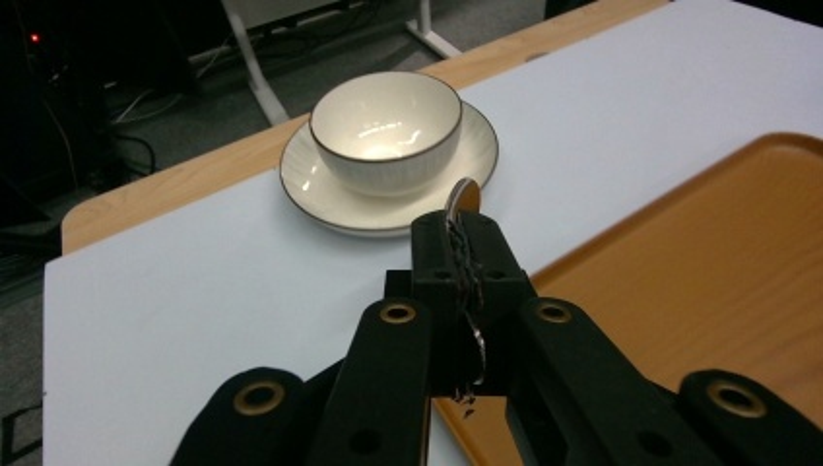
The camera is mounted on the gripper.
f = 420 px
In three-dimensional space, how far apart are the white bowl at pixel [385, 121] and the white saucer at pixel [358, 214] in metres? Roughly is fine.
0.08 m
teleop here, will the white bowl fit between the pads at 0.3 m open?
yes
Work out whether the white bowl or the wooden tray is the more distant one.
the white bowl
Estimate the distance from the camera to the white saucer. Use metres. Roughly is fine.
0.33 m
